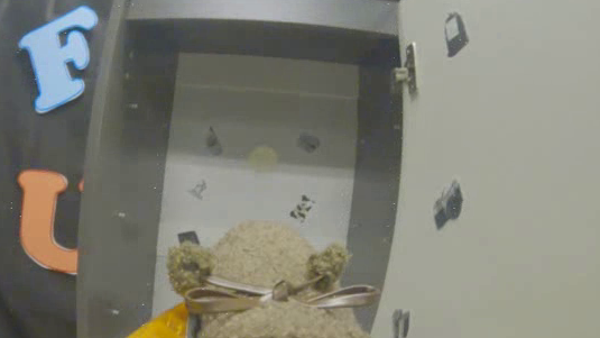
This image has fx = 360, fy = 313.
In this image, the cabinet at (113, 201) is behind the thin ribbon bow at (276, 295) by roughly 28.4 cm.
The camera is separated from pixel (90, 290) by 34.8 cm.
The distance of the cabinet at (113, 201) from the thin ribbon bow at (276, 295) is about 36.0 cm.
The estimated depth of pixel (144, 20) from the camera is 39.3 cm.
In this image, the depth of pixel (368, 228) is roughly 53.5 cm.
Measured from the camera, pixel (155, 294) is 58.4 cm away.
